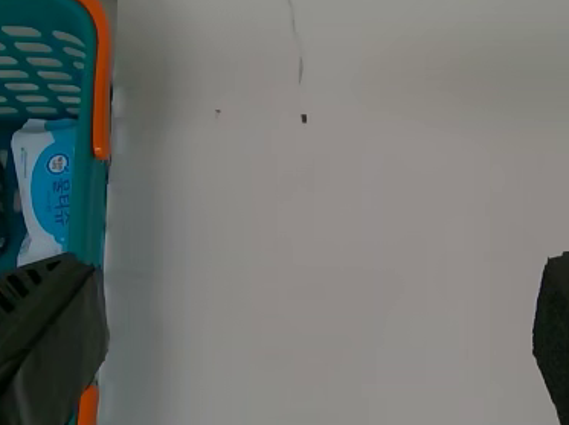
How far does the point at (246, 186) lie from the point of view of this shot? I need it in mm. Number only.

403

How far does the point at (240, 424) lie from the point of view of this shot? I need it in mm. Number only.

368

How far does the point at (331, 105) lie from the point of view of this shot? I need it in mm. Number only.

413

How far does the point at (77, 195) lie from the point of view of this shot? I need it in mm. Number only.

352

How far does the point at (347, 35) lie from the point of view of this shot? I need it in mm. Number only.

424

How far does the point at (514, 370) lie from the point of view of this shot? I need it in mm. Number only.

364

